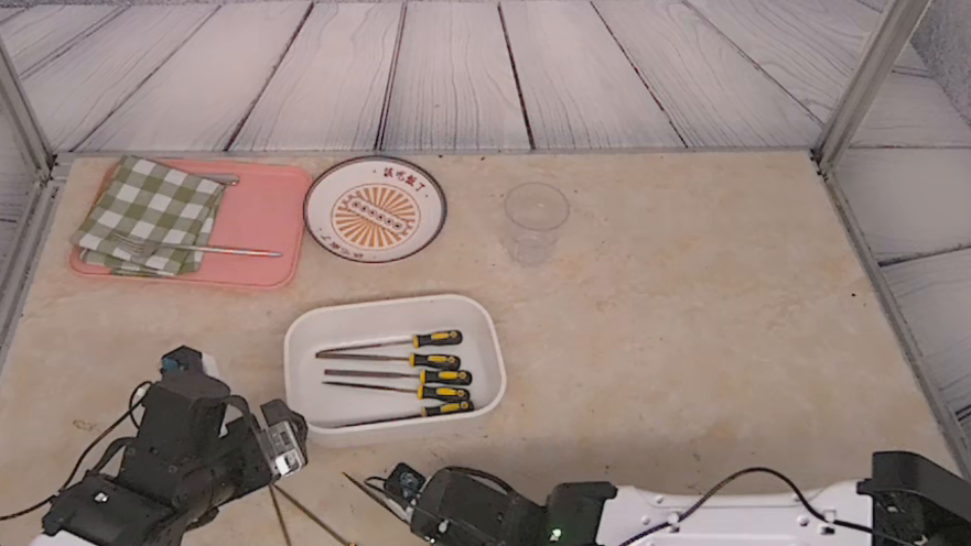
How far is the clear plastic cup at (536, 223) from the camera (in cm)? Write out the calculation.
Edges: (536, 182), (536, 264)
True size ≈ 11.0 cm
Apparent size = 264 - 182 = 82 px
Focal length ≈ 830 px
Distance from the camera = focal length * true size / apparent size = 830 * 11.0 / 82 = 111.3 cm
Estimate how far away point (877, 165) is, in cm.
118.3
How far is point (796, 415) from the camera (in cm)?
96.6
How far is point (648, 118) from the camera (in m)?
1.233
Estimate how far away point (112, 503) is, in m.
0.597
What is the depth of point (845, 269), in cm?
110.9
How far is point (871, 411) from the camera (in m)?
0.975
